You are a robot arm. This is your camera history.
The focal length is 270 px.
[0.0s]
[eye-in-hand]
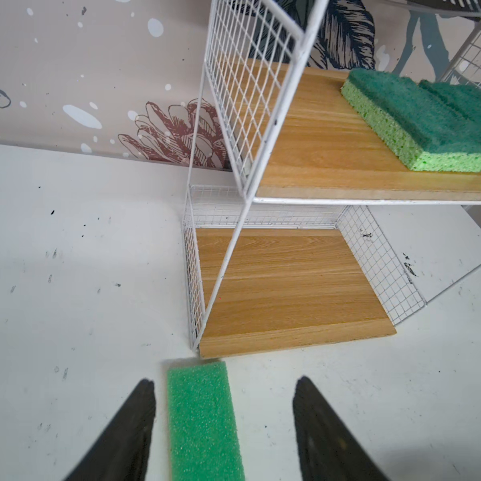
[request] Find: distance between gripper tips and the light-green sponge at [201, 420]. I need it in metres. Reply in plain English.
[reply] The light-green sponge at [201, 420] sits 0.219 metres from the gripper's fingertips.
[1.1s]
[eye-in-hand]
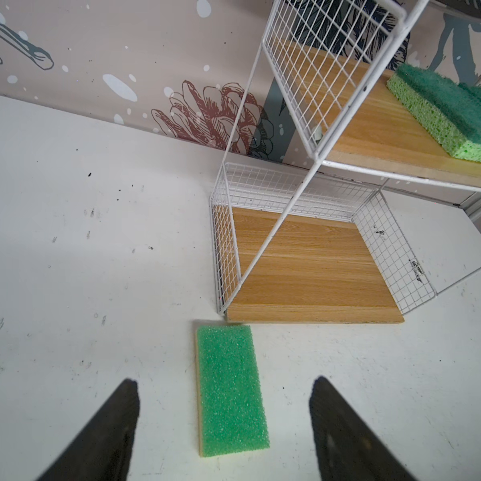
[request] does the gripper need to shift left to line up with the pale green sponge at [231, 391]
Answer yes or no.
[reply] No
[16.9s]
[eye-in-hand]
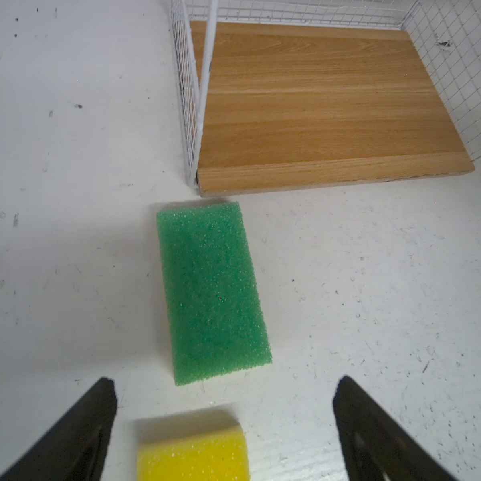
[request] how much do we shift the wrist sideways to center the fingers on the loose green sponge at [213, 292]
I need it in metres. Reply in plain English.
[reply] The TCP must translate sideways to align with the loose green sponge at [213, 292], by 0.005 metres to the left.
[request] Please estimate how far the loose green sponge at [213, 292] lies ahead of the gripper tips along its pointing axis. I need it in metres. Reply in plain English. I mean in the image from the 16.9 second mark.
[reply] In the gripper's forward direction, the gap from the tips to the loose green sponge at [213, 292] measures 0.097 metres.
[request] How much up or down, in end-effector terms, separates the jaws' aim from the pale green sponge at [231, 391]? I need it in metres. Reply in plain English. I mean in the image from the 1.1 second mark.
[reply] In the end effector frame, the vertical misalignment between the approach axis and the pale green sponge at [231, 391] is 0.181 metres down.
